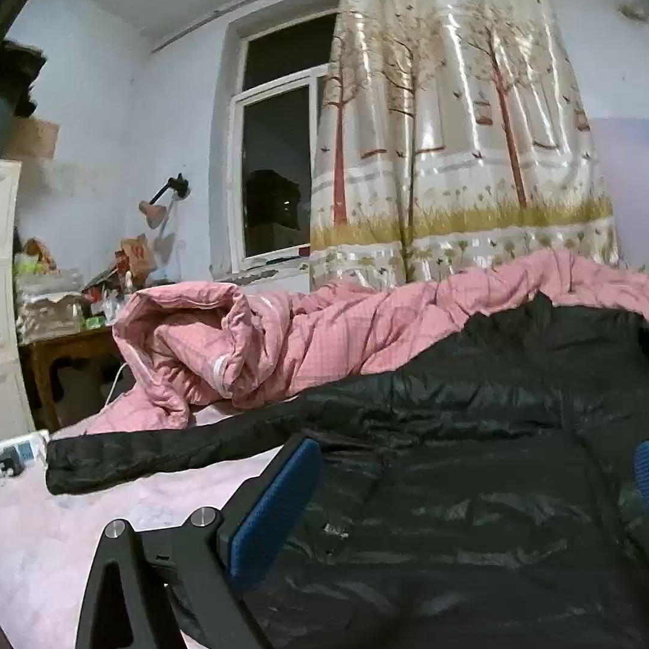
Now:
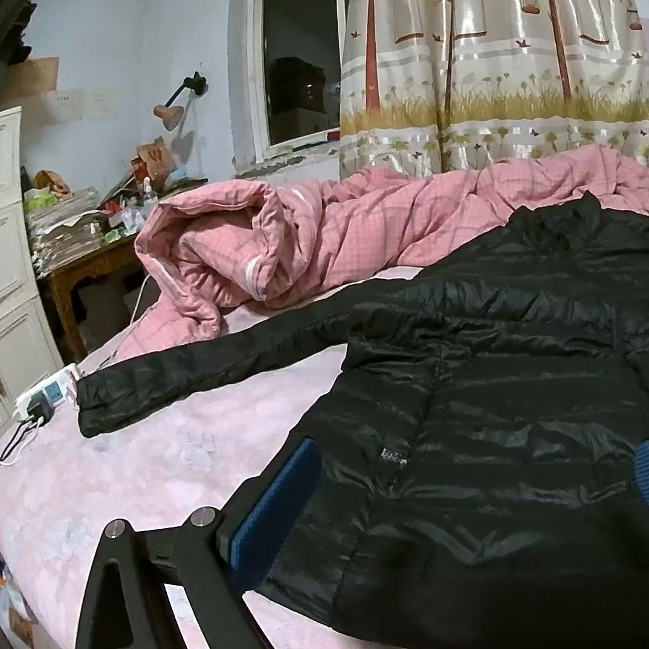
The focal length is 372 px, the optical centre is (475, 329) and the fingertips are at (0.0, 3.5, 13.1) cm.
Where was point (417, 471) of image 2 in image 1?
[356, 541]
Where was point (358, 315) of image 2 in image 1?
[310, 406]
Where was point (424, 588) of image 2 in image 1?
[345, 639]
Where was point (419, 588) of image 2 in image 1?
[340, 639]
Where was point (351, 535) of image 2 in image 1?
[283, 591]
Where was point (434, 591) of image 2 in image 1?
[355, 642]
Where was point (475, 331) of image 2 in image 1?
[422, 421]
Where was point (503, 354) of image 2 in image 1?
[450, 441]
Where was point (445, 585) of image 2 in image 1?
[367, 635]
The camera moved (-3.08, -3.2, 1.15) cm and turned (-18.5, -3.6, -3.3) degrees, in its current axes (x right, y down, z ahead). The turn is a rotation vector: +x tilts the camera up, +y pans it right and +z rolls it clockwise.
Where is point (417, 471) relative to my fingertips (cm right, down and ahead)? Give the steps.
In image 1: (356, 541)
Lens distortion: too large to triangulate
Depth by eye ≈ 23.0 cm
Right of the camera ≈ -3.8 cm
Down from the camera ≈ 9.3 cm
Offset = (right, down, depth) − fingertips = (-3.8, 9.3, 23.0) − (0.0, 3.5, 13.1) = (-3.8, 5.8, 9.9) cm
Would closing now pinch that exact spot? no
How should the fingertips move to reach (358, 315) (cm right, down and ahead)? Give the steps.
In image 1: (310, 406)
Lens distortion: too large to triangulate
Depth by eye ≈ 34.7 cm
Right of the camera ≈ -11.3 cm
Down from the camera ≈ -1.3 cm
Offset = (right, down, depth) − fingertips = (-11.3, -1.3, 34.7) − (0.0, 3.5, 13.1) = (-11.3, -4.8, 21.6) cm
Would closing now pinch that exact spot? no
